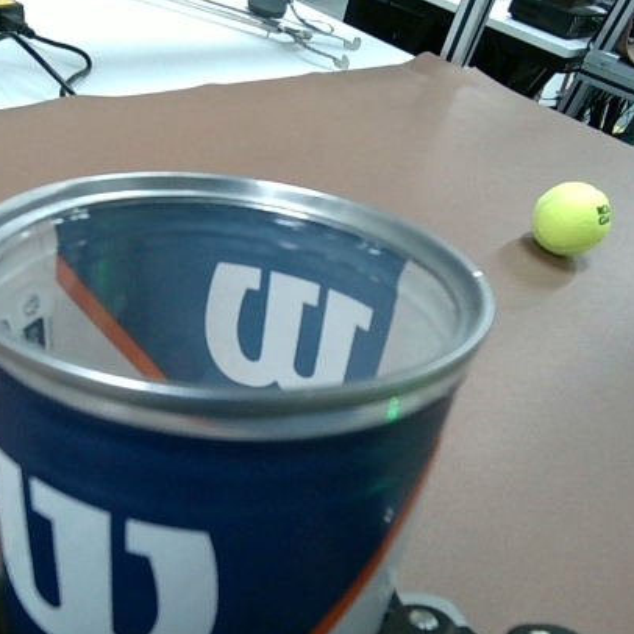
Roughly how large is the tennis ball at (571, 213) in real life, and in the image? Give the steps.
Physical size ~ 6.9 cm
Edge pixels: (571, 181), (571, 255)
Size in pixels = 255 - 181 = 74 px
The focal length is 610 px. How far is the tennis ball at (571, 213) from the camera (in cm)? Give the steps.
Depth = focal length * physical size / size in pixels = 610 * 6.9 / 74 = 56.9 cm
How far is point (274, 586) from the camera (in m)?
0.081
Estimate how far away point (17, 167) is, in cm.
51.1
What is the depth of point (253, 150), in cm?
62.4
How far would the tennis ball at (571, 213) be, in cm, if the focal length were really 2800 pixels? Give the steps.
Depth = focal length * physical size / size in pixels = 2800 * 6.9 / 74 = 261.1 cm
